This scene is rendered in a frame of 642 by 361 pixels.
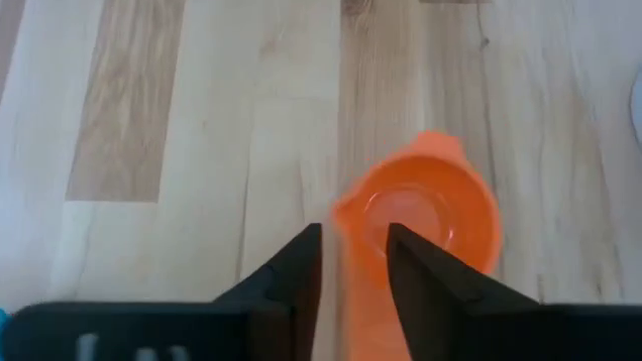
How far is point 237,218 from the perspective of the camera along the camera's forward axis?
15.8 centimetres

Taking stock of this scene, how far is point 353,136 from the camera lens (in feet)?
0.55

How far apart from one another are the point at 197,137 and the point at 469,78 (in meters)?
0.15

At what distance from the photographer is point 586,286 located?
0.481 ft

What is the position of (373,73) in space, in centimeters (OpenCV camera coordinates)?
(2.8, -5.7, 17.5)

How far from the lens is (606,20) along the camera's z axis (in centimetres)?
17.9

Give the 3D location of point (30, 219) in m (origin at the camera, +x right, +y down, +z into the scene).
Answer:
(-0.142, 0.019, 0.160)

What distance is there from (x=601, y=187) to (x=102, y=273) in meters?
0.24

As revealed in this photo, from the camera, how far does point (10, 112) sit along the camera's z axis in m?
0.17

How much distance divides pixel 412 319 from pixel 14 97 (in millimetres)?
225

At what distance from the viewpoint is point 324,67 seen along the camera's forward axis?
176 mm

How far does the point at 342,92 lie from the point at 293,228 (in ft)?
0.25

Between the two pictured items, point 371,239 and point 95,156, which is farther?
point 95,156

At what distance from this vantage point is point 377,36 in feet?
0.59

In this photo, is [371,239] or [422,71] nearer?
[371,239]

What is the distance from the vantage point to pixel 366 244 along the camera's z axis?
14.2 centimetres

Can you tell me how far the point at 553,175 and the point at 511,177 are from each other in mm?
21

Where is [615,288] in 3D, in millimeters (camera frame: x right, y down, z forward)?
(133, 49, 146)

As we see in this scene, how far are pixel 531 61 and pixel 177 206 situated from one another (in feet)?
0.65

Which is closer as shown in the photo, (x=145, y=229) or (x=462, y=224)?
(x=462, y=224)

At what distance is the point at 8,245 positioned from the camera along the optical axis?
157mm
